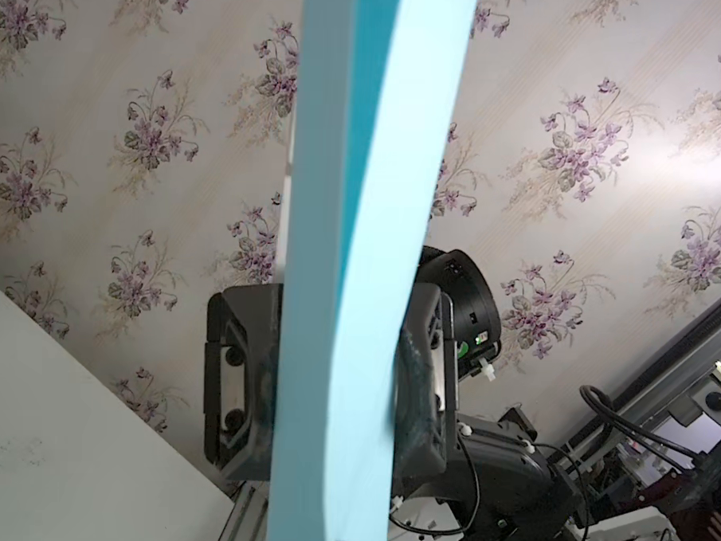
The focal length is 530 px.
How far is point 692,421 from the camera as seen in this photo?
729 millimetres

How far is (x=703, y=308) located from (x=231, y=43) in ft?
2.326

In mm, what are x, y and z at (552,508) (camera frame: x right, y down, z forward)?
(166, 194, 474)

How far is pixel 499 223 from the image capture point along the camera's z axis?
736mm

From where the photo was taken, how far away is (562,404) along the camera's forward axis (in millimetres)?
777

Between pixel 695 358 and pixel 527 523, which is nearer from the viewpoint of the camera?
pixel 527 523

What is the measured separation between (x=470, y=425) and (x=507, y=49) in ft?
1.553

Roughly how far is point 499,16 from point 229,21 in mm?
350

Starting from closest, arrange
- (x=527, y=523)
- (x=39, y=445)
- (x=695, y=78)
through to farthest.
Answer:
(x=527, y=523)
(x=39, y=445)
(x=695, y=78)

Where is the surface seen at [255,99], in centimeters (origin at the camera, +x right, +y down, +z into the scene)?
(-14.5, -22.0, 72.9)

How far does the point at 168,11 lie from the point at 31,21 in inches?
7.77

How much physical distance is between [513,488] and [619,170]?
0.444m

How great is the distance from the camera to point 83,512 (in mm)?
607

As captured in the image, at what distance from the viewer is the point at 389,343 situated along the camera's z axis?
108 millimetres

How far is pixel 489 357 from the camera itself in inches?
12.02

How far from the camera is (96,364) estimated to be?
82.3cm

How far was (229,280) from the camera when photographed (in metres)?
0.784

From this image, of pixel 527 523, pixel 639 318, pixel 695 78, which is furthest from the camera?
pixel 639 318

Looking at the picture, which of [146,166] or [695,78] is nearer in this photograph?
[695,78]

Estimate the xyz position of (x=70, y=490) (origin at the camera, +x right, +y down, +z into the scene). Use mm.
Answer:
(-340, 240, 613)

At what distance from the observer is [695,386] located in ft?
2.375

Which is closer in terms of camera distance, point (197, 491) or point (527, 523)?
point (527, 523)

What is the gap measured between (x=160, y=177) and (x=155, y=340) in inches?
9.18
